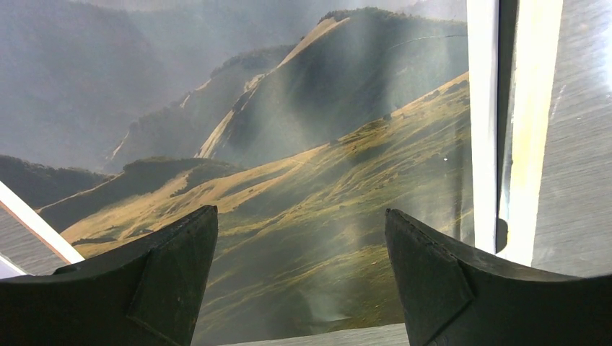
grip width for the printed hillside at (x=377, y=55) (metres): 0.05
the printed hillside at (x=377, y=55) len (metres): 0.13
